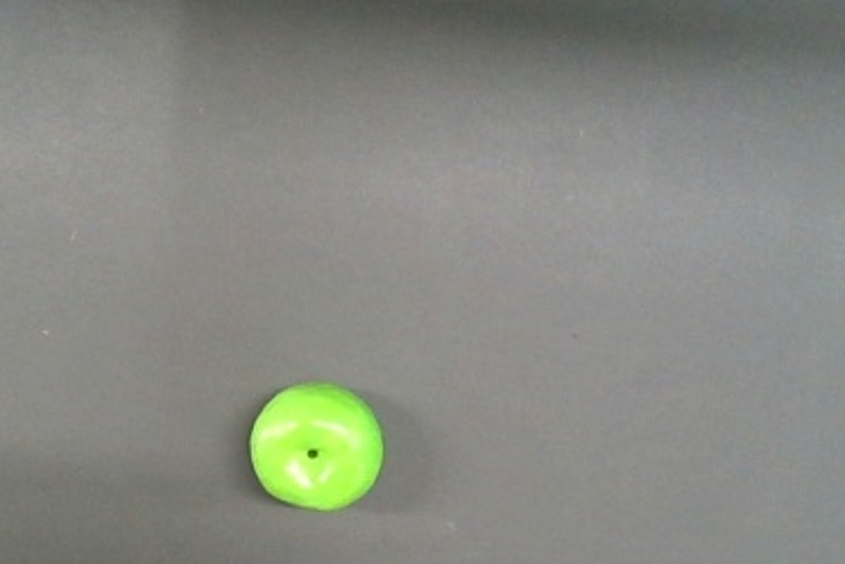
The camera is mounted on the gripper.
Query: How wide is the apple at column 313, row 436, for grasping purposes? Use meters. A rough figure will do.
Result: Probably around 0.08 m.
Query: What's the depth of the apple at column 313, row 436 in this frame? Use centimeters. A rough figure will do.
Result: Around 51 cm.
